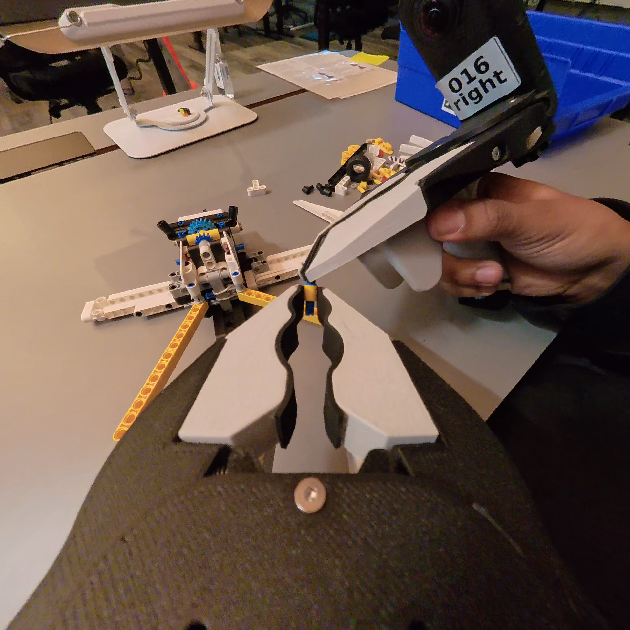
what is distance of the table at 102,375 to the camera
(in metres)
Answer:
0.202m.
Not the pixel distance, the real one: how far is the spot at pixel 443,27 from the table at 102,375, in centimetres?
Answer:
Approximately 31.4cm.
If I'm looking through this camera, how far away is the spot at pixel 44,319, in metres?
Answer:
Estimated at 0.233m.
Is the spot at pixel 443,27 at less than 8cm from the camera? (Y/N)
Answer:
N
